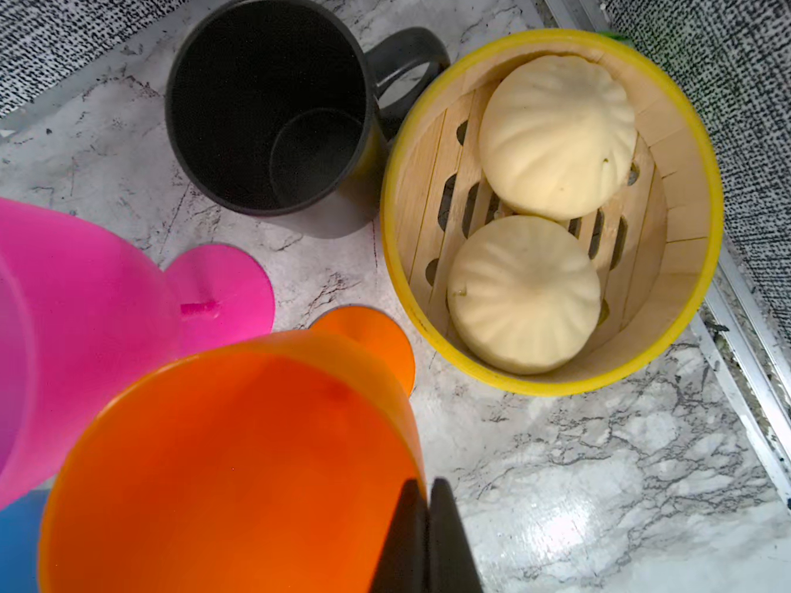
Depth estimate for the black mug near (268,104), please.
About 8.3 inches
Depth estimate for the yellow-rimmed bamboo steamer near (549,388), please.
About 7.3 inches
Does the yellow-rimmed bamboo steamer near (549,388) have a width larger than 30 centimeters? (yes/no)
No
